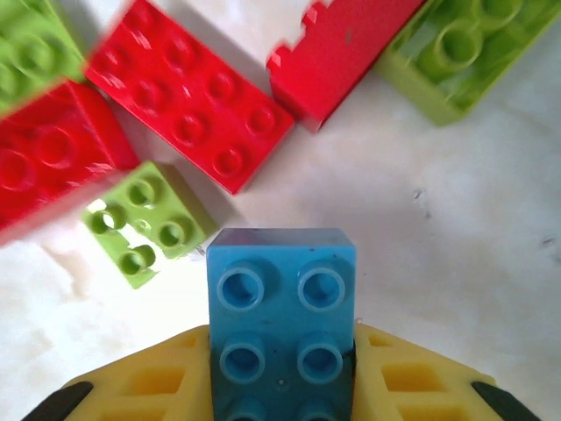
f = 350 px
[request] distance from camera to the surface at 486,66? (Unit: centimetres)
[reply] 10.8
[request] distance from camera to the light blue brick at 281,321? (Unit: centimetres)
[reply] 7.3
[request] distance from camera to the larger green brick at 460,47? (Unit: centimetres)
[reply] 10.6
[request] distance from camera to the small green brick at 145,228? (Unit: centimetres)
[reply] 11.7
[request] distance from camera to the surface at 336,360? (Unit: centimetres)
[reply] 7.2
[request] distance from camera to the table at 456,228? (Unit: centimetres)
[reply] 12.9
